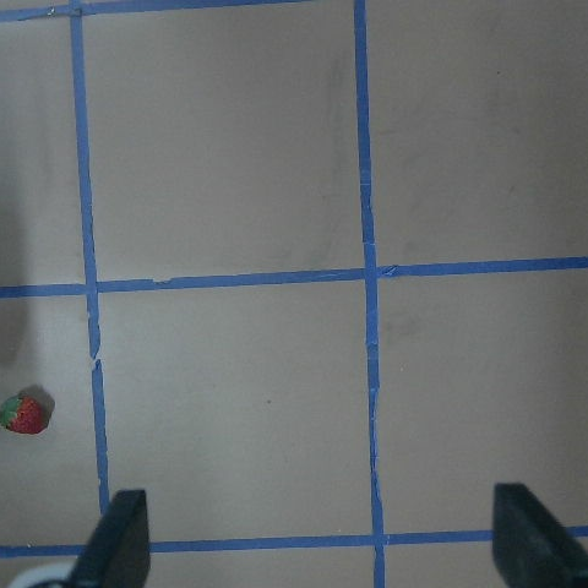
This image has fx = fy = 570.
[request] How far are the gripper fingertips from the red strawberry at (22, 415)?
[reply] 388 mm
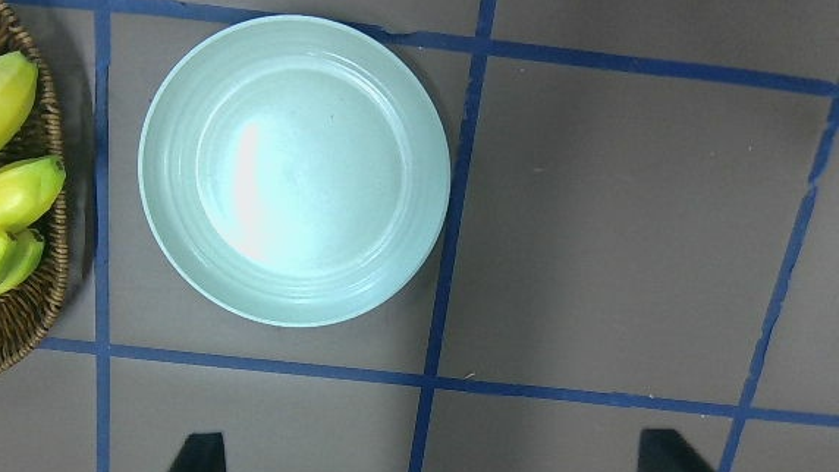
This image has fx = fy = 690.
[request] How far are the gripper fingertips from the plate at (297, 166)?
[reply] 318 mm
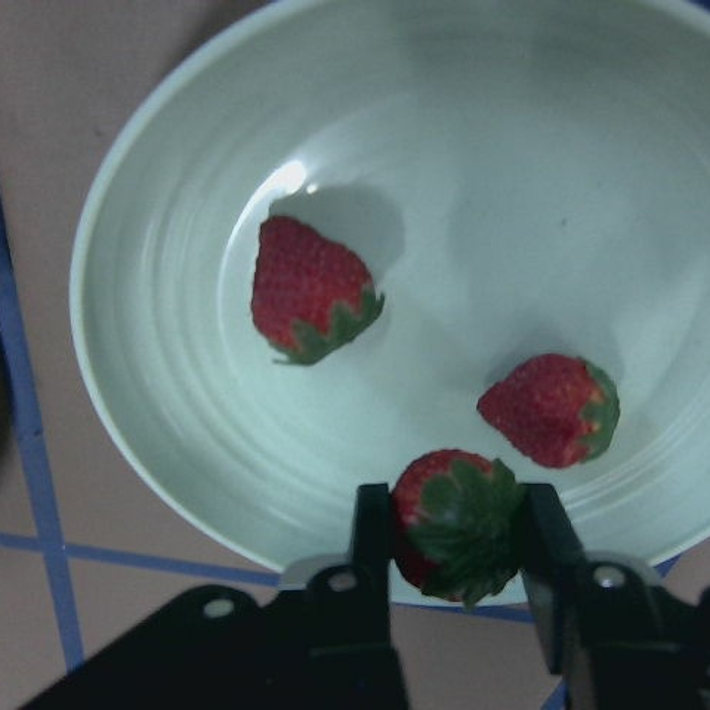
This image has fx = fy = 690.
[request] How far are the gripper fingertips from the plate at (598, 181)?
[reply] 86 mm
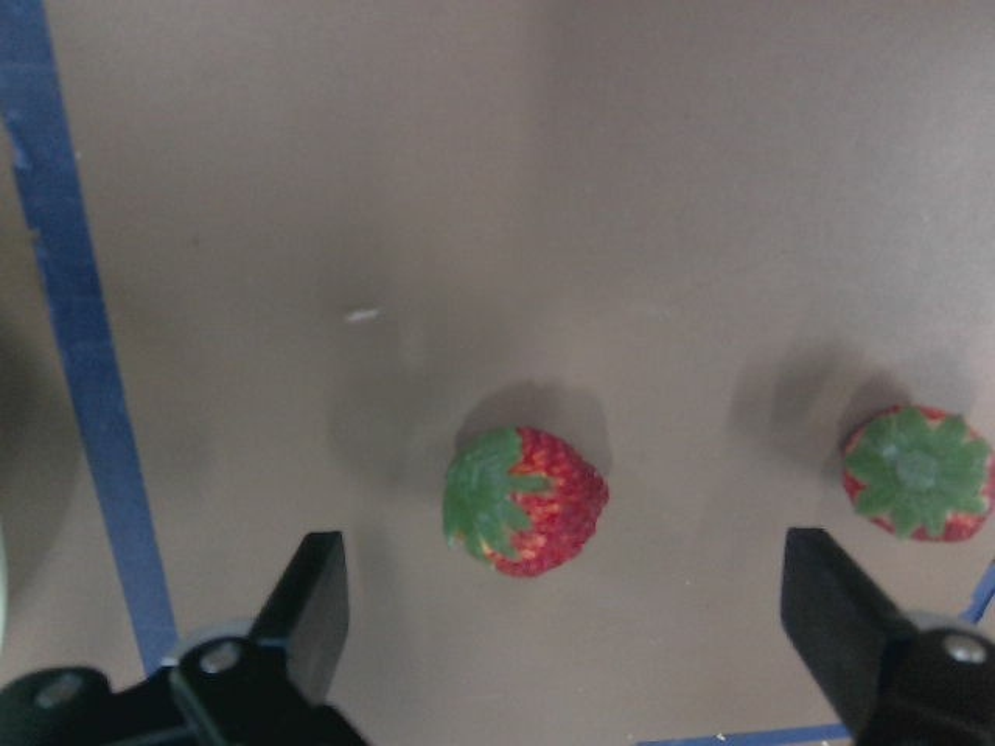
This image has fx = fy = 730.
[request] How far are the gripper fingertips from the red strawberry at (523, 504)?
[reply] 25 mm
